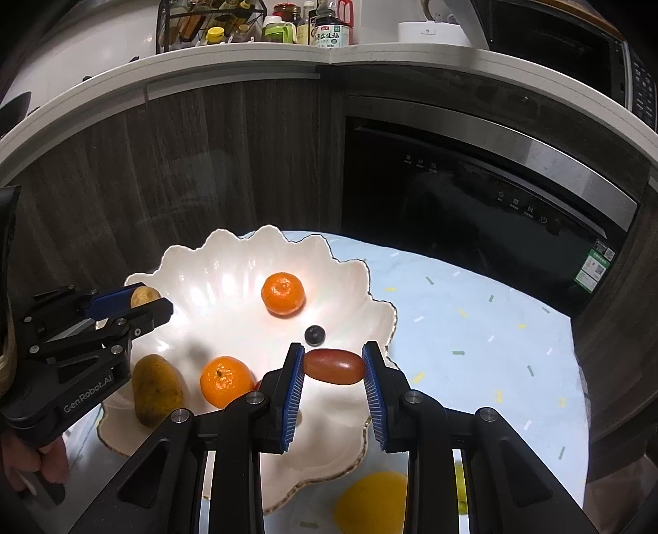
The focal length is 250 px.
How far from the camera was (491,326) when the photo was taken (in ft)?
0.876

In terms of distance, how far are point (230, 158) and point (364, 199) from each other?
1.019ft

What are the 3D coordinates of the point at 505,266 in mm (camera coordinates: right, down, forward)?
(308, -29, 376)

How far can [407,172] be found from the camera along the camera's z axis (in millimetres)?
442

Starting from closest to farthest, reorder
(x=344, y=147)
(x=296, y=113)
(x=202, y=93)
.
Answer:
(x=202, y=93) → (x=296, y=113) → (x=344, y=147)

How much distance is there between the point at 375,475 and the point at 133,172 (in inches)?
19.52

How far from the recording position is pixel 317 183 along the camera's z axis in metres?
0.594

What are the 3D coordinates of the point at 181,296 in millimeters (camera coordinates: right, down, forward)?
(-173, 15, 255)

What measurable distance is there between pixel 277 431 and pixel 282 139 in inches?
20.86

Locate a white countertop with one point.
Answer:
(287, 56)

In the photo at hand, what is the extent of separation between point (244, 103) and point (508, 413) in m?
0.593

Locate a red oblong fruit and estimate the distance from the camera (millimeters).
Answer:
(334,366), 107 millimeters

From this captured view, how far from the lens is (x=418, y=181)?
43.5cm

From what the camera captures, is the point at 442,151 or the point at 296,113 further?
the point at 296,113

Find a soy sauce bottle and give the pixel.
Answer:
(331, 29)

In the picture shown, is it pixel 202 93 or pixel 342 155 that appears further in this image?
pixel 342 155

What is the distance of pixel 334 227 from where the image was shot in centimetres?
68.3

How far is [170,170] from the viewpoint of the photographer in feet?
1.108

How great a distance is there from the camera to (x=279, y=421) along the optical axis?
0.220 ft

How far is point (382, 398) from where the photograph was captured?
76mm
